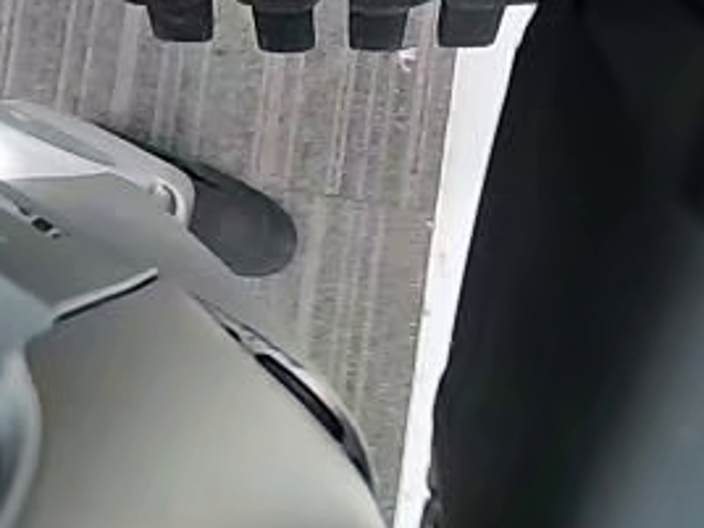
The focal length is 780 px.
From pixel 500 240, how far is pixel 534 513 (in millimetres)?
21

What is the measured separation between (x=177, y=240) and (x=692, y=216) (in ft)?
0.508

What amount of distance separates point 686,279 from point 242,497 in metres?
0.050

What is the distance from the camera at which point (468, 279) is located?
0.247ft

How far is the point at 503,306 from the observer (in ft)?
0.219

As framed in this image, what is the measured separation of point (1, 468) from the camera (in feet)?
0.235

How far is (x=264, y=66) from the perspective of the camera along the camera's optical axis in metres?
0.591

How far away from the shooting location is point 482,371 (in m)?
0.070

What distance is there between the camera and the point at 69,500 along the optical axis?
7.0 cm

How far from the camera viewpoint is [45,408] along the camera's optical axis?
77 millimetres

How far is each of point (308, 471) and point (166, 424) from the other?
0.059 ft

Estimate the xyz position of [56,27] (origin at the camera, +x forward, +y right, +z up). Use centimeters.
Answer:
(54.4, -21.5, 17.2)

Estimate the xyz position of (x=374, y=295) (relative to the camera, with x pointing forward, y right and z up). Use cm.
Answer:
(64.5, 1.8, -2.4)

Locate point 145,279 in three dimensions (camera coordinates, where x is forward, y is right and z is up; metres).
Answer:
(0.118, -0.031, -0.002)

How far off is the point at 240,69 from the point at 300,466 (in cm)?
53.0

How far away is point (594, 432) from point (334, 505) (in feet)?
0.135

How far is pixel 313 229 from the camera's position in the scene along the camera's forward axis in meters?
0.622

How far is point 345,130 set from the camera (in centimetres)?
61.8
